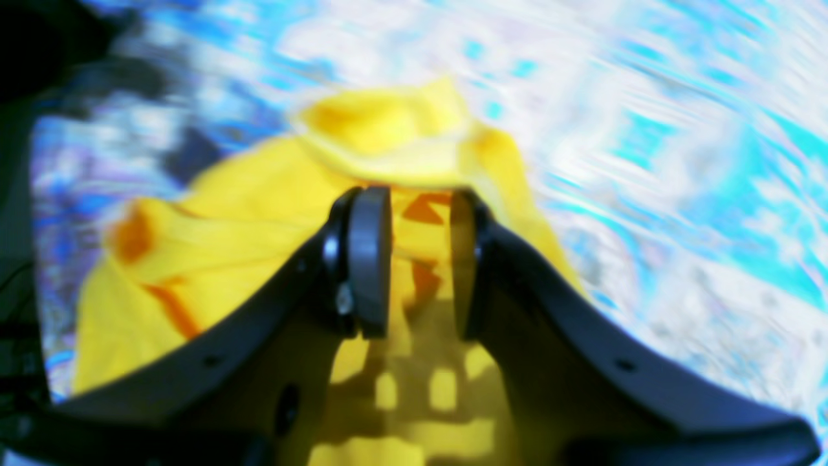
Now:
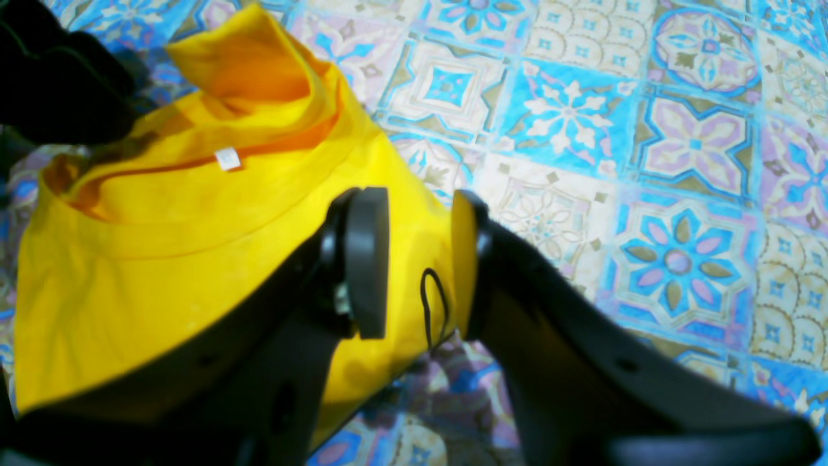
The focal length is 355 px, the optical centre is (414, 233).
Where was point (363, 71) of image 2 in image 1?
[518, 99]
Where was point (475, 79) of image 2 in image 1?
[684, 135]
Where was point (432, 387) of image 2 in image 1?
out of view
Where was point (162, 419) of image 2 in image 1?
on the gripper
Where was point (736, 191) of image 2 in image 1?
out of view
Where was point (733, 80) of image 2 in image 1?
out of view
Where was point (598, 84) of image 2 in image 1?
out of view
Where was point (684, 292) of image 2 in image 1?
out of view
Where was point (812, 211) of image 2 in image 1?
out of view
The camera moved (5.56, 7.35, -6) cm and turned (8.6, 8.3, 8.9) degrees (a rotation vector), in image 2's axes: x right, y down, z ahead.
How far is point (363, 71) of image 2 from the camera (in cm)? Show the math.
In image 1: (518, 99)
Lens distortion: small
Without the rotation = (518, 99) rotated by (-8.6, -8.3, -8.9) degrees = (445, 150)
Disparity in x = 445 − 363 = 82 px
Pixels from centre = 445 − 414 = 31 px
Depth = (focal length × move right − pixels from centre × move ahead) ÷ disparity = (355 × 5.56 − 31 × (-6)) ÷ 82 = (1973.8 − (-186)) ÷ 82 = 2159.8 ÷ 82 = 26.3 cm
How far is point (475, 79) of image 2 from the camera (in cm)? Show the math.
In image 1: (684, 135)
Lens distortion: small
Without the rotation = (684, 135) rotated by (-8.6, -8.3, -8.9) degrees = (591, 165)
Disparity in x = 591 − 475 = 116 px
Pixels from centre = 591 − 414 = 177 px
Depth = (focal length × move right − pixels from centre × move ahead) ÷ disparity = (355 × 5.56 − 177 × (-6)) ÷ 116 = (1973.8 − (-1062)) ÷ 116 = 3035.8 ÷ 116 = 26.2 cm
